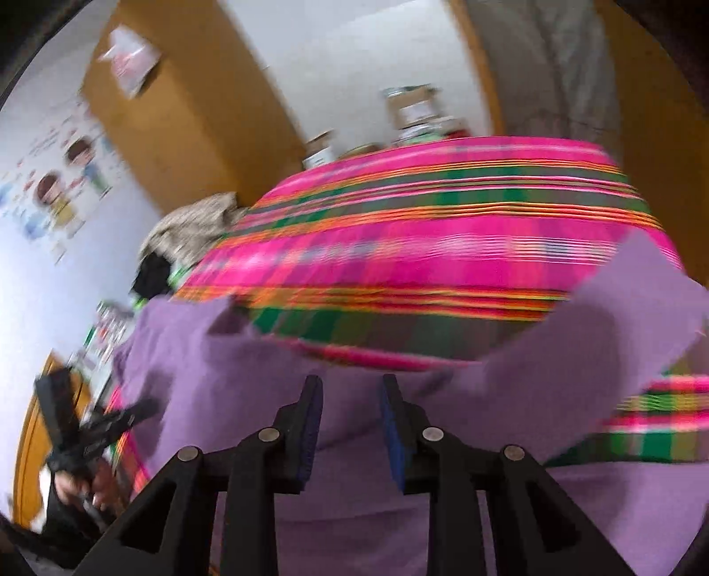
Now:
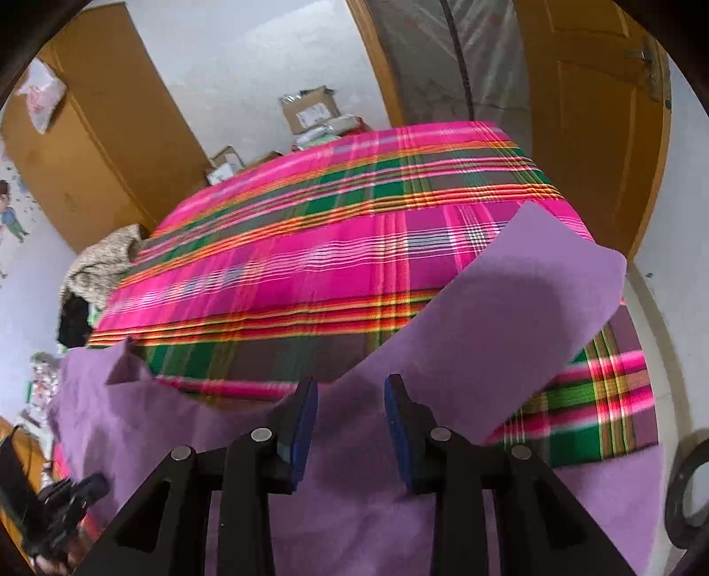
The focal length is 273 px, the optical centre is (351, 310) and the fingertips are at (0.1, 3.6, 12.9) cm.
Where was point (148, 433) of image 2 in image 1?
[248, 387]
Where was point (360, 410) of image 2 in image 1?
[498, 392]
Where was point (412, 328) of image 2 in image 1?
[547, 320]
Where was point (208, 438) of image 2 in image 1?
[335, 399]
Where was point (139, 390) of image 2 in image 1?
[243, 345]
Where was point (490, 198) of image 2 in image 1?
[603, 219]
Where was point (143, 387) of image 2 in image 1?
[249, 343]
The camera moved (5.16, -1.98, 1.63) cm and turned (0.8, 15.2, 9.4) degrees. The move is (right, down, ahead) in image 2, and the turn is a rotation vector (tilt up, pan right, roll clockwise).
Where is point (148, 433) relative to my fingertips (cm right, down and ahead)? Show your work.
In image 1: (248, 387)
Lens distortion: too large to triangulate
Depth ≈ 16.5 cm
Right of the camera ≈ -17.2 cm
Down from the camera ≈ 10.5 cm
Offset = (right, down, depth) − fingertips = (-17.2, 10.5, 16.5) − (0.1, 3.6, 12.9) = (-17.3, 6.9, 3.6) cm
Would closing now pinch that exact spot? no
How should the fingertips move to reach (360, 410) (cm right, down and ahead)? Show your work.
In image 1: (498, 392)
Lens distortion: too large to triangulate
Depth ≈ 14.3 cm
Right of the camera ≈ 0.5 cm
Down from the camera ≈ 5.5 cm
Offset = (right, down, depth) − fingertips = (0.5, 5.5, 14.3) − (0.1, 3.6, 12.9) = (0.4, 1.9, 1.4) cm
Would closing now pinch that exact spot? no
